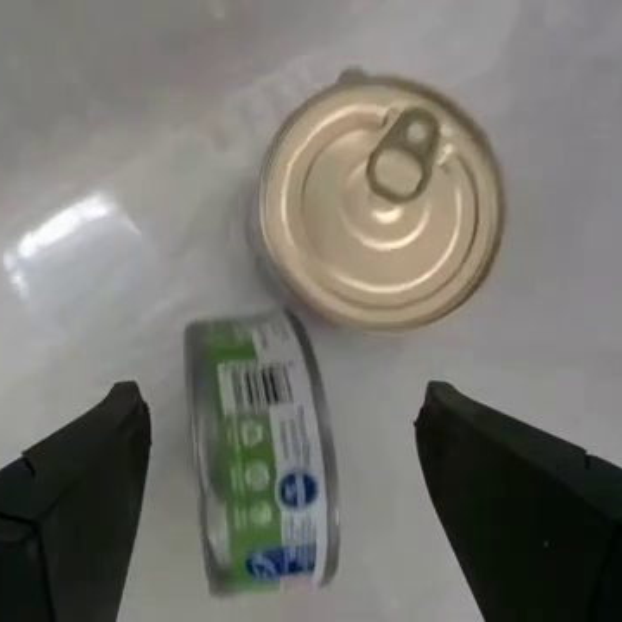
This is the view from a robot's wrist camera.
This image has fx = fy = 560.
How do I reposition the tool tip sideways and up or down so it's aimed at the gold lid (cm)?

right by 4.1 / up by 3.2

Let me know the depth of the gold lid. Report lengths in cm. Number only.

19.0

